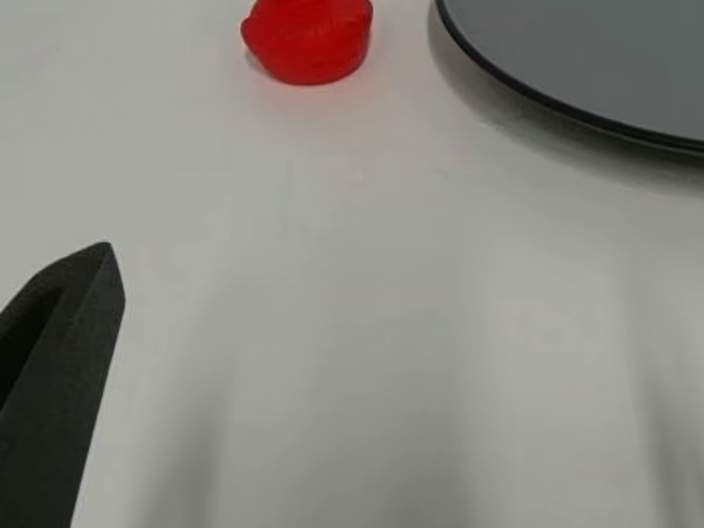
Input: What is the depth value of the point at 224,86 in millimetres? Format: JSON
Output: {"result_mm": 361}
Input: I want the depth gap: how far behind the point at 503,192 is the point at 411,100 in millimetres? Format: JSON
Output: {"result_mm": 45}
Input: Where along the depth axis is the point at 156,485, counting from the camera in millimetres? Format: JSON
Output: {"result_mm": 229}
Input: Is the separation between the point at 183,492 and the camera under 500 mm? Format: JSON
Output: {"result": true}
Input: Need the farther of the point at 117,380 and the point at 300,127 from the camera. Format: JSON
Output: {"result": "point at 300,127"}
